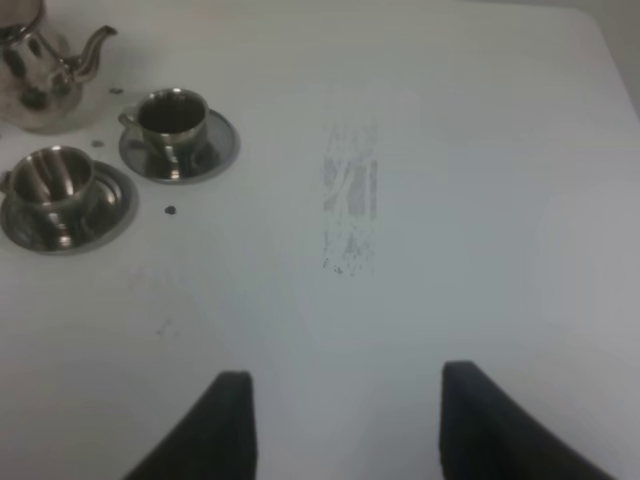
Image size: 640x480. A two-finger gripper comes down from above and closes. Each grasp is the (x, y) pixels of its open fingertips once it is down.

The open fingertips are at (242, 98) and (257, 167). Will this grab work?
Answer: No

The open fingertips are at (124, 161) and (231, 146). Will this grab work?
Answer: Yes

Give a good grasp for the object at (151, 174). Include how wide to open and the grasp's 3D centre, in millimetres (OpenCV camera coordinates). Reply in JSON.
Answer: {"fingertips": [[117, 137], [221, 111]], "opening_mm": 89, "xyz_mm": [-123, -100, 507]}

